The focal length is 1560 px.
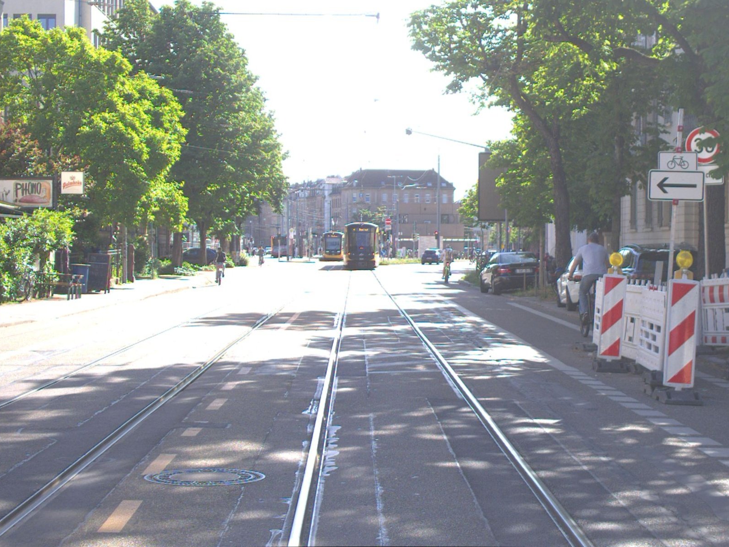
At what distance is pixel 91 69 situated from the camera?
199ft

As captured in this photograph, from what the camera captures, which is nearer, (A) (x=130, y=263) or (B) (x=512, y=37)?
(B) (x=512, y=37)

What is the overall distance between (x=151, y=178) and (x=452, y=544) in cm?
5149

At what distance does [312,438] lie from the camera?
12453 mm

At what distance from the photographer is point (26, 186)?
53.6 meters

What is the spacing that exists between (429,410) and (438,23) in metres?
29.9

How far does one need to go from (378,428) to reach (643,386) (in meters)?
5.35

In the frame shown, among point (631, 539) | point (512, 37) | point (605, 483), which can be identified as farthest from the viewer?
point (512, 37)

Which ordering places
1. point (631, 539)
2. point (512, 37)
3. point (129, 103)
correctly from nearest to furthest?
point (631, 539)
point (512, 37)
point (129, 103)

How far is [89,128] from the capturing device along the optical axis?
59.0 m

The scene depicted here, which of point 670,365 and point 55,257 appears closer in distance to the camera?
point 670,365

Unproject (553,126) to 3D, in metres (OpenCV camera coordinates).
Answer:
(5.28, -4.06, 43.49)

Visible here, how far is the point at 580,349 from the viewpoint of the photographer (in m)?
23.7

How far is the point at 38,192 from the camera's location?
176ft

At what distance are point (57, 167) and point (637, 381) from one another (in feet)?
127

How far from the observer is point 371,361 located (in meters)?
20.4

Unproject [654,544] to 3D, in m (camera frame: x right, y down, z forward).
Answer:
(1.51, 1.40, 8.11)

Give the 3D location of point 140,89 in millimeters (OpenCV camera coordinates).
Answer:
(-8902, -7242, 61942)

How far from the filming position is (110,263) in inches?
2164

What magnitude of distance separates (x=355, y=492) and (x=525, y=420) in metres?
4.35

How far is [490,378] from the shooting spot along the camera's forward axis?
18095 mm

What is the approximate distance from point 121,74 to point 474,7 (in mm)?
21691

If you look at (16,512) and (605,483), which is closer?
(16,512)
